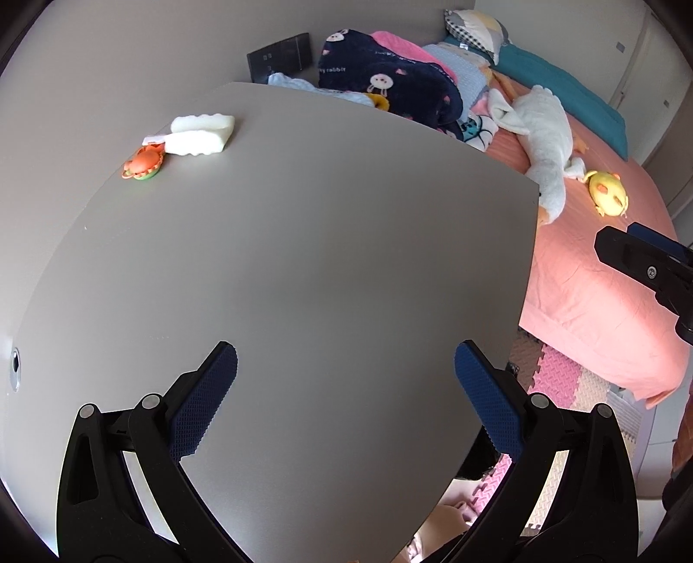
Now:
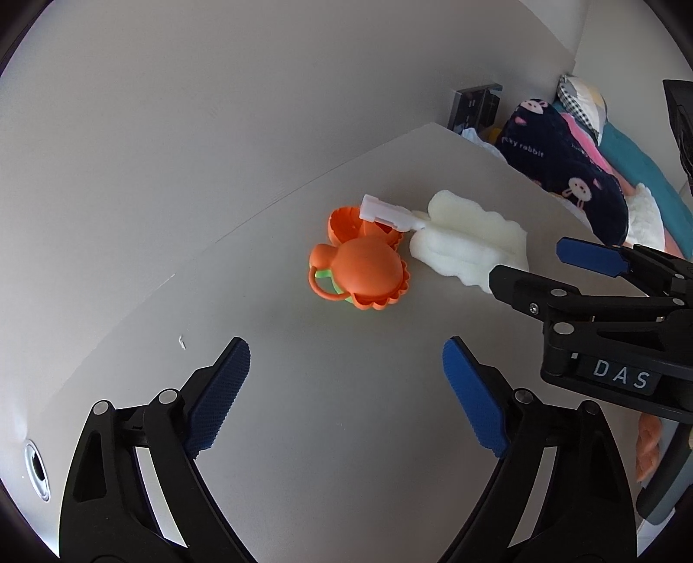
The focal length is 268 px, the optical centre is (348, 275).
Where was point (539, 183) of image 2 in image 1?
[349, 92]
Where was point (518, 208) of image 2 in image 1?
[258, 107]
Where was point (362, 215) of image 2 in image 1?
[143, 144]
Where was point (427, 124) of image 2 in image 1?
[225, 85]
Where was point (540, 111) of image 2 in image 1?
[341, 38]
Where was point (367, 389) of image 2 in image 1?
[140, 210]
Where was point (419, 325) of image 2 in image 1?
[167, 179]
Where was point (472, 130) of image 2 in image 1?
[278, 74]
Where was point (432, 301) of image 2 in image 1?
[176, 168]
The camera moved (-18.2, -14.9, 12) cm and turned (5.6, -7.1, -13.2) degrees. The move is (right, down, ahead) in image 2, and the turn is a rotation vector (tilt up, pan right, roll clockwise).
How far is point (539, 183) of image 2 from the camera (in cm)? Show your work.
Same point in image 1: (349, 92)
Lens distortion: too large to triangulate
Estimated depth ≈ 34.0 cm
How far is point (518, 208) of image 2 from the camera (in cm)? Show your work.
Same point in image 1: (258, 107)
Lens distortion: too large to triangulate
Estimated depth ≈ 19.8 cm
